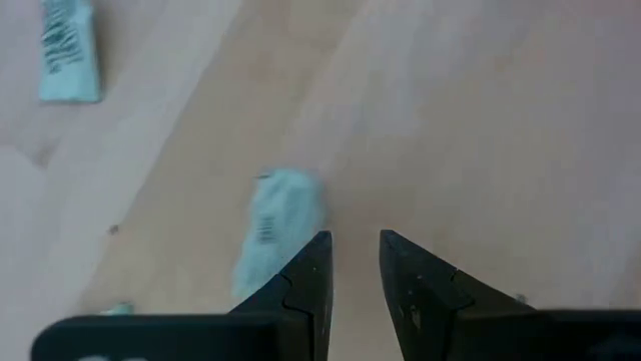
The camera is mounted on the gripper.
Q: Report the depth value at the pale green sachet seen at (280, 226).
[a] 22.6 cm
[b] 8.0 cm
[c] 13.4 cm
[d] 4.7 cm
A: c
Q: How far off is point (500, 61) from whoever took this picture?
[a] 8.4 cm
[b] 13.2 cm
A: b
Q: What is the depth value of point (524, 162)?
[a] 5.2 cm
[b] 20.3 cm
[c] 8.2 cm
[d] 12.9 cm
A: d
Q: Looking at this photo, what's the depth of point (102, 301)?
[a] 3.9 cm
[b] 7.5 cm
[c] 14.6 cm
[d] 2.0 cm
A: c
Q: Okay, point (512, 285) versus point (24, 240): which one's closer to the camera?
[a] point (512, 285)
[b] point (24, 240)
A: a
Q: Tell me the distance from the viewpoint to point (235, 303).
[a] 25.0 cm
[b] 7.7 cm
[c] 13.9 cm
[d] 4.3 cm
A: c
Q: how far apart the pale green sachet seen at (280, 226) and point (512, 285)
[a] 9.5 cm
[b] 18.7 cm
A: a
